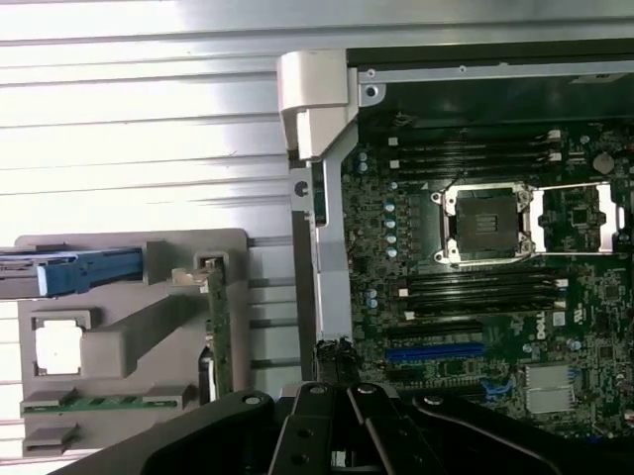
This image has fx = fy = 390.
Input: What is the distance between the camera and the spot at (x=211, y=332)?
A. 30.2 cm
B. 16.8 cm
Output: A
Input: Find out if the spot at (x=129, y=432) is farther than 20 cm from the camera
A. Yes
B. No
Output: A
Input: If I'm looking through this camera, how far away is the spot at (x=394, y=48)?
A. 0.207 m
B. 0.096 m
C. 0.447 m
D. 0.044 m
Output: A
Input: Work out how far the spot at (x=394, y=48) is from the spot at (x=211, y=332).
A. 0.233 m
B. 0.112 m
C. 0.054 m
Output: A
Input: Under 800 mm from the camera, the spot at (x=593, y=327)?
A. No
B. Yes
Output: B
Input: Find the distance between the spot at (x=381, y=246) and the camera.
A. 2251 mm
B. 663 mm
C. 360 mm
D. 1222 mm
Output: C
